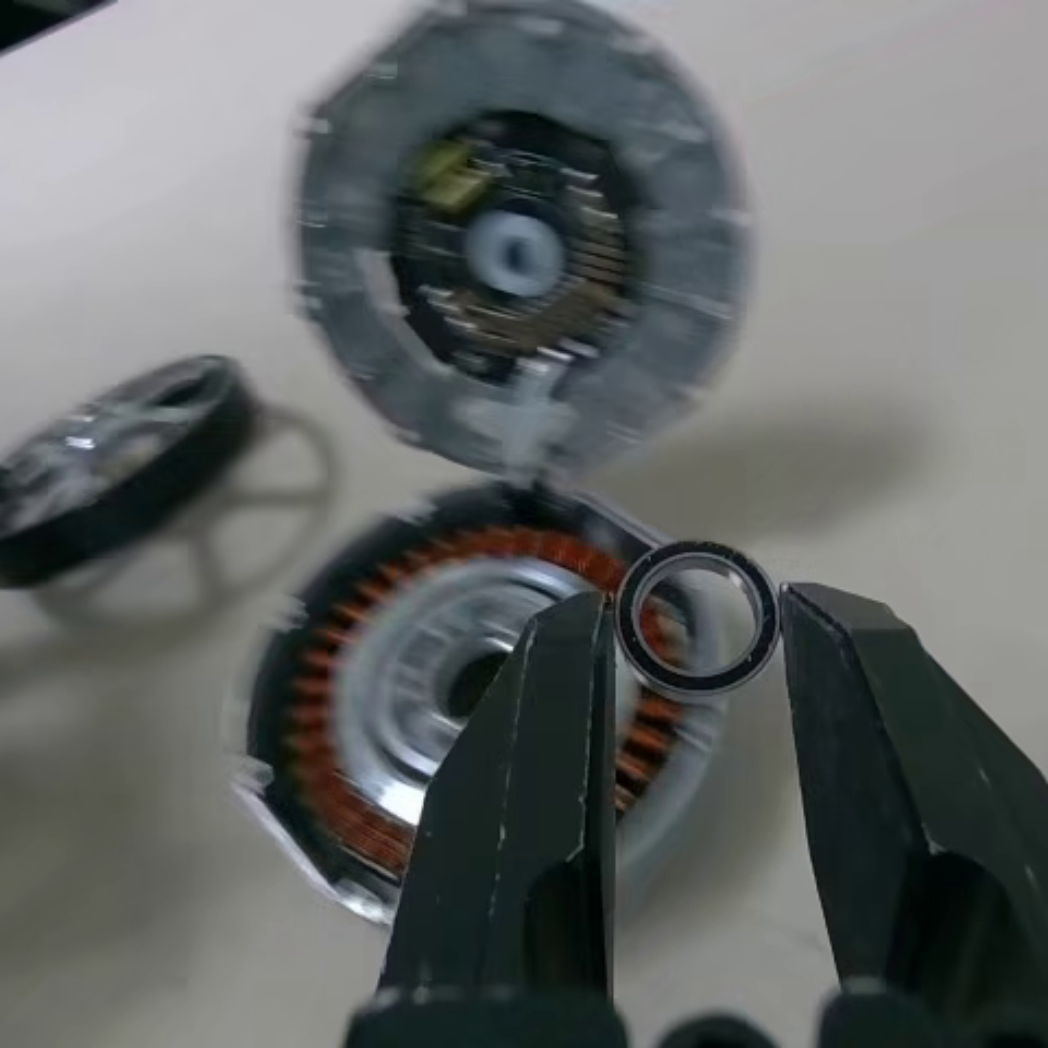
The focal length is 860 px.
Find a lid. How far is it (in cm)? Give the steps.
Position in the image: (527, 219)
Endpoints: (373, 56), (674, 417)
Size in pixels = sqrt((674 - 373)^2 + (417 - 56)^2) = 470 px
True size: about 8.5 cm
Distance = focal length * true size / size in pixels = 860 * 8.5 / 470 = 15.6 cm
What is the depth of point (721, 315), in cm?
16.4
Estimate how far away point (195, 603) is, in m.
0.217
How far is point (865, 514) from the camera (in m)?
0.202
